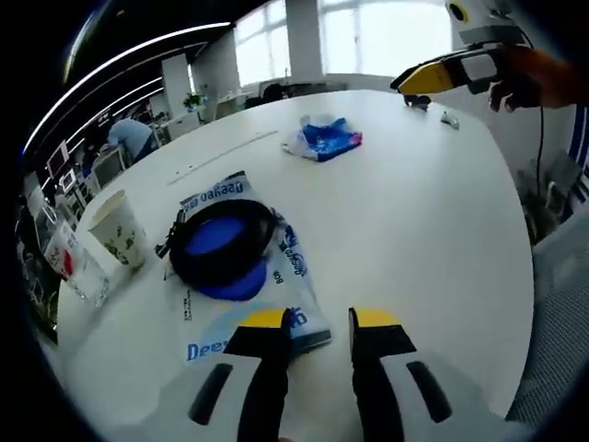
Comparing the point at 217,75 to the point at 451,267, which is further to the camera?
the point at 217,75

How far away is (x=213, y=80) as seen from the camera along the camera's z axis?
3593 millimetres

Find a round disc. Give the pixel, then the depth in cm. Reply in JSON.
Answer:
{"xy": [224, 243], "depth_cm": 16.1}

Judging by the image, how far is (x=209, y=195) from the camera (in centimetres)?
21.6

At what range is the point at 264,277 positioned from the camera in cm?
14.7

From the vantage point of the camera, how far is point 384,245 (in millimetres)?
169

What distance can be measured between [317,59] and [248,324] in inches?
121.71

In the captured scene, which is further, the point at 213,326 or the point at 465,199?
the point at 465,199

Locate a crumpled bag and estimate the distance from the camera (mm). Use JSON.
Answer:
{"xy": [322, 138], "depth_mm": 332}

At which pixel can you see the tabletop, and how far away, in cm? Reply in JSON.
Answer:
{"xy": [415, 212], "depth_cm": 19.9}

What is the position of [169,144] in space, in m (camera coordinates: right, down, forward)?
(-0.634, -0.364, 0.622)

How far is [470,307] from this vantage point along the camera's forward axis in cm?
11.3

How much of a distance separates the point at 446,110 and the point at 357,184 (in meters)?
1.290

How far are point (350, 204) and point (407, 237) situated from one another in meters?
0.073

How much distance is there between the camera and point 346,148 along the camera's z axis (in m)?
0.322

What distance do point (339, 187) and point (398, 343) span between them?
0.197 m

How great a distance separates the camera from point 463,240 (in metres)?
0.163

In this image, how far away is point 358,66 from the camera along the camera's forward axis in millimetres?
1811

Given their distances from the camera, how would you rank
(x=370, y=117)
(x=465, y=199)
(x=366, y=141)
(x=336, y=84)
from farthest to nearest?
(x=336, y=84)
(x=370, y=117)
(x=366, y=141)
(x=465, y=199)

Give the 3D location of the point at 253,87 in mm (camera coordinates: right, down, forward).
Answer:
(-1209, -2768, 3016)

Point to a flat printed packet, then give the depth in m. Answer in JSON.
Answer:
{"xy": [242, 277], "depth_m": 0.141}
